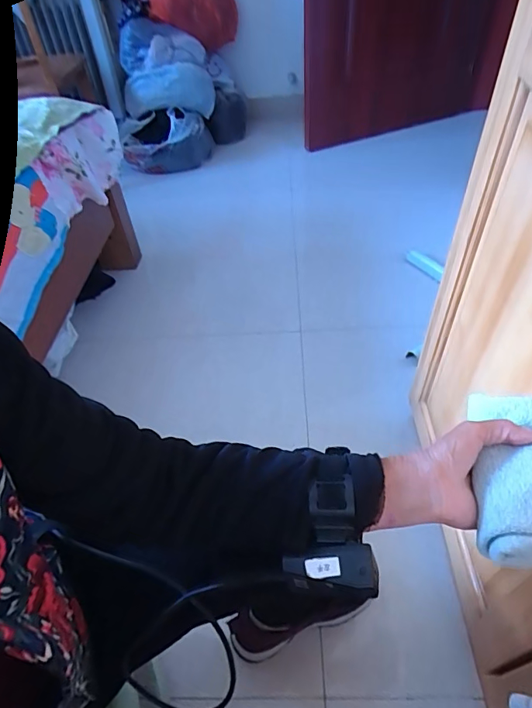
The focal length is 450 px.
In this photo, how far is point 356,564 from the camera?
0.323 metres

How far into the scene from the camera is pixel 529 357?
48.1 cm

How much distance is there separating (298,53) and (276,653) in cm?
180.2

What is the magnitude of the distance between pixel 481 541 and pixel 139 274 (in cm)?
122.5

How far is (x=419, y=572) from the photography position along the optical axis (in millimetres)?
752

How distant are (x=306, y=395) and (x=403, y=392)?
0.753ft

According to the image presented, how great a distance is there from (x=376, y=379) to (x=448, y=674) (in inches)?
22.61

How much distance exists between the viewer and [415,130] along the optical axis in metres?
1.678

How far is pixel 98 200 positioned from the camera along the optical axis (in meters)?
1.076

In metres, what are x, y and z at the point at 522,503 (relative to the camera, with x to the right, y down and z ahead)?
(0.192, 0.112, 0.337)

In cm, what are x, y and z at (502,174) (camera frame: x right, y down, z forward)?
(26.4, -20.0, 50.3)

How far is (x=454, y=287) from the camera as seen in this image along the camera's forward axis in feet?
2.181

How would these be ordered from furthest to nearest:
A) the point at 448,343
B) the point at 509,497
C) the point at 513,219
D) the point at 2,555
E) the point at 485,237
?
the point at 448,343
the point at 485,237
the point at 513,219
the point at 509,497
the point at 2,555

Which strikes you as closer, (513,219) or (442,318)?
(513,219)

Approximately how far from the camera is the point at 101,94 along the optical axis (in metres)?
1.811

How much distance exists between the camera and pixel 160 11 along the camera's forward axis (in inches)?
61.97

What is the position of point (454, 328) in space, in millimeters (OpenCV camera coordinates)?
(286, -38, 683)

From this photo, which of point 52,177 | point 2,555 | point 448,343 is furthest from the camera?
point 52,177

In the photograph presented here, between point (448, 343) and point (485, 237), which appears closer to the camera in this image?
point (485, 237)

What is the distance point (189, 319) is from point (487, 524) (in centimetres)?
101.3

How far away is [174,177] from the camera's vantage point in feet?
5.594

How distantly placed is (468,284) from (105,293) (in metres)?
1.021

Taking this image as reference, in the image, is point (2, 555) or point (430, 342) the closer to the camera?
point (2, 555)
